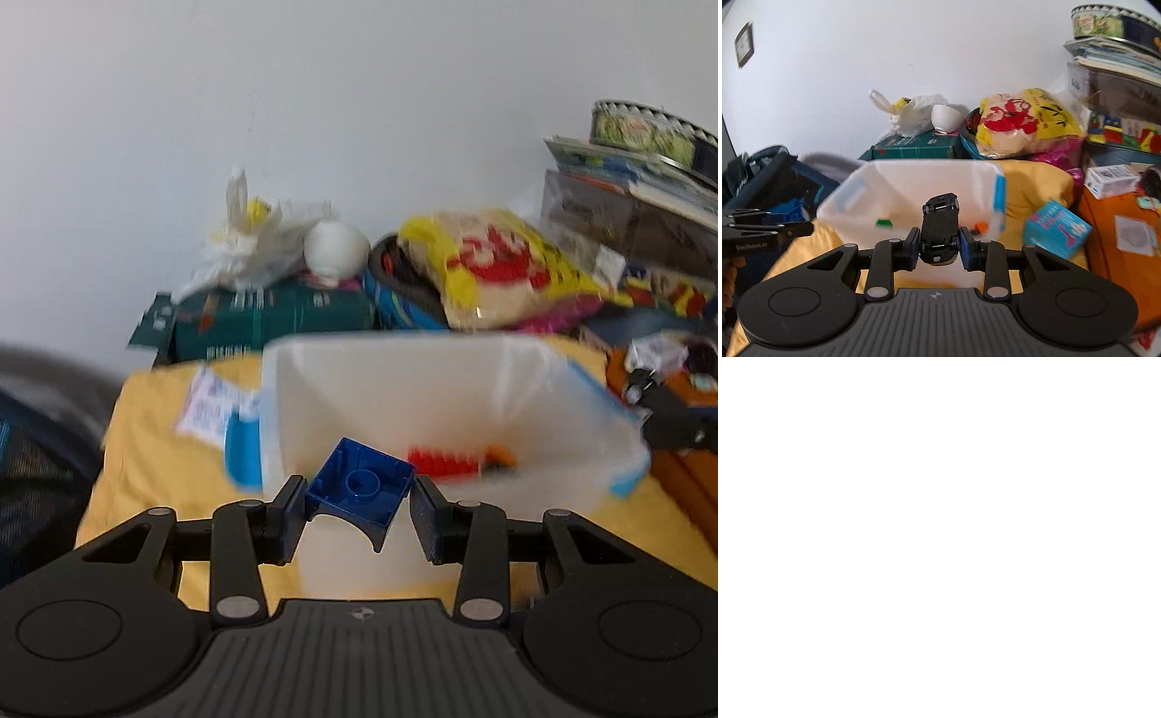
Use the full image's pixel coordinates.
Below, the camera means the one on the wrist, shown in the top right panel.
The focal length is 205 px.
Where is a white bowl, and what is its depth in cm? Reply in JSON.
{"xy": [945, 118], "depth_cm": 57.3}
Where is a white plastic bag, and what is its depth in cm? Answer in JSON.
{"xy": [911, 115], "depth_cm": 58.4}
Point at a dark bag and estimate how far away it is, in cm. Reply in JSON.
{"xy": [768, 176], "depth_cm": 49.1}
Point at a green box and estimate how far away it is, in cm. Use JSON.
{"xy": [914, 148], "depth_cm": 56.8}
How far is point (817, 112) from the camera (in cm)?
81.7
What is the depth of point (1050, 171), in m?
0.360
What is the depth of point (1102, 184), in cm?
25.9
